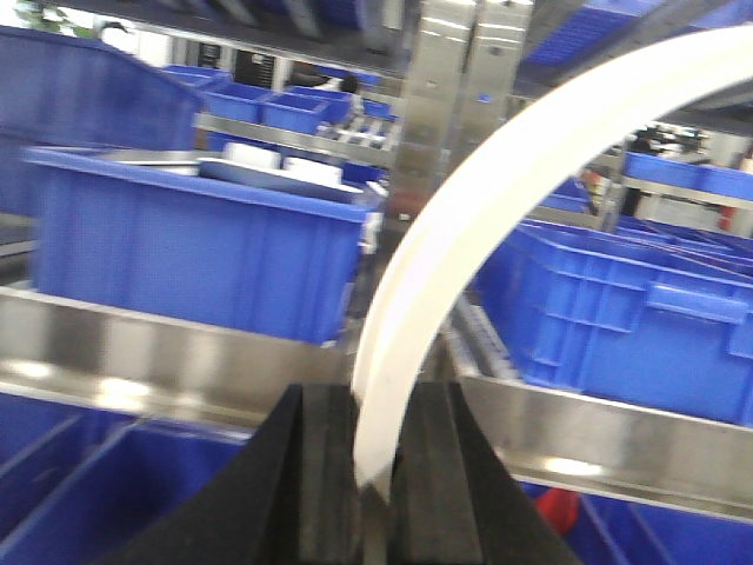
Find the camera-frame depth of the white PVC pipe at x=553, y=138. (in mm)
around 88 mm

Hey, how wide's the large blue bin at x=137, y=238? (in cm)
around 14.8 cm

